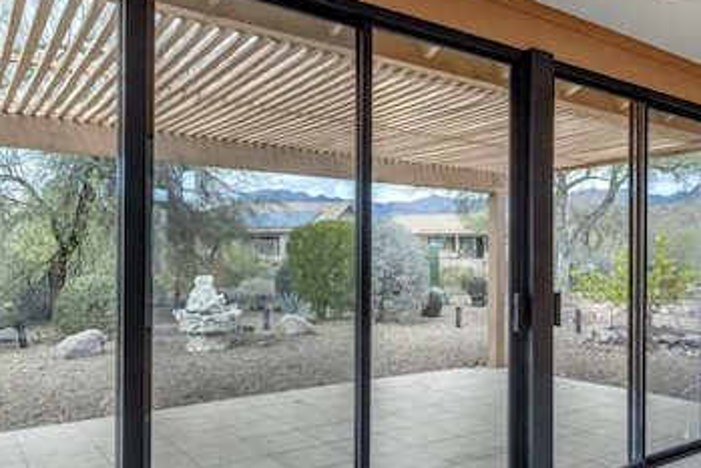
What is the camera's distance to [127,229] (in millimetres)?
2260

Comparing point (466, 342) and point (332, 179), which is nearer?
point (332, 179)

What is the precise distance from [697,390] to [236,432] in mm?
3445

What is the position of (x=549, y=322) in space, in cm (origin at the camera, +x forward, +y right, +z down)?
(334, 111, 49)

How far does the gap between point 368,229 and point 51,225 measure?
1284 millimetres

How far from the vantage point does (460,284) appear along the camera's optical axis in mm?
3488

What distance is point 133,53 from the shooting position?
228 cm

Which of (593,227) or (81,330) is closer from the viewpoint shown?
(81,330)

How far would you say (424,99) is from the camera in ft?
11.2

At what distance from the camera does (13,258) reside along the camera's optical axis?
2443 millimetres

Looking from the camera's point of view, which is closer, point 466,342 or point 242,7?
point 242,7

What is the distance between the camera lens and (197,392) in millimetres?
2566

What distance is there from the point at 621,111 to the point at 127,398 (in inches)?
133

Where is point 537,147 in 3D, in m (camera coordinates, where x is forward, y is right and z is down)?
(3.28, 1.02, -0.47)

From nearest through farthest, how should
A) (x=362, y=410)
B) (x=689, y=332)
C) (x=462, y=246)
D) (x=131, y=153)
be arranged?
1. (x=131, y=153)
2. (x=362, y=410)
3. (x=462, y=246)
4. (x=689, y=332)

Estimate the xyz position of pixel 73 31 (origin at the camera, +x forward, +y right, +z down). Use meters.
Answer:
(2.53, -1.08, -0.80)

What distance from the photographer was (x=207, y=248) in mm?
2524

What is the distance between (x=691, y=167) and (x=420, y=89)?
2.33m

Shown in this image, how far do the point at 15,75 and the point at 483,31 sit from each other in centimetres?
213

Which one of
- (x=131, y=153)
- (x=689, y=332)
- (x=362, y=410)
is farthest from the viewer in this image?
(x=689, y=332)

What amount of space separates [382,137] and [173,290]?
4.27ft

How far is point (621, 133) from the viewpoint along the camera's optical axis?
3.94 meters

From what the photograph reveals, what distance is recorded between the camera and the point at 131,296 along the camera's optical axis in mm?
2263
